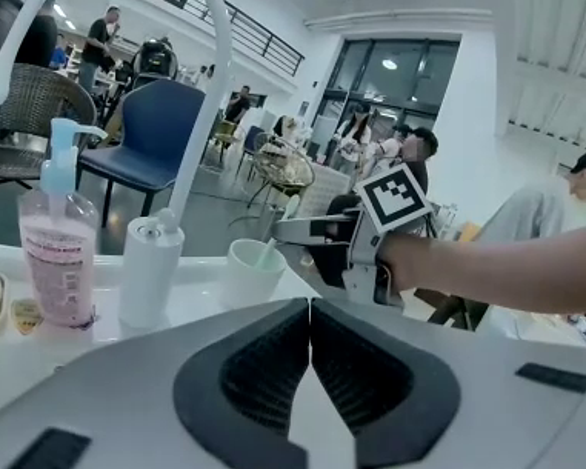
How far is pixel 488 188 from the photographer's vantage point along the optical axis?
313.3 cm

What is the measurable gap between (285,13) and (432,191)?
6.18 metres

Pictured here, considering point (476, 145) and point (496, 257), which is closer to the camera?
point (496, 257)

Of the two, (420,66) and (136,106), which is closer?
(136,106)

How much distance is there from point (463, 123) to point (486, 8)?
2.46 meters

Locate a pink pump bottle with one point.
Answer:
(57, 249)

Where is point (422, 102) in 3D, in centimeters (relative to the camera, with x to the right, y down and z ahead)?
(278.4, -272.0, 399.0)

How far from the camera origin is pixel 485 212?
10.537ft

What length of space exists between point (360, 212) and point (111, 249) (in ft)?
3.88

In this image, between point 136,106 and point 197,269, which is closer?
point 197,269

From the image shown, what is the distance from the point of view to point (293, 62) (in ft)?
18.02

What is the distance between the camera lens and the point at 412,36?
3682 millimetres

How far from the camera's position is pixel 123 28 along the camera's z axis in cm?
329.8

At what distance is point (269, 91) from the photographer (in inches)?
222.20

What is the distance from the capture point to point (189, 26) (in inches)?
149.28

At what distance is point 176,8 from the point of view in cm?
335.4

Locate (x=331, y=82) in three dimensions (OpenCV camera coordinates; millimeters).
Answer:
(1041, -4115, 5380)

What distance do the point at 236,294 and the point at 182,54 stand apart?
635.8cm
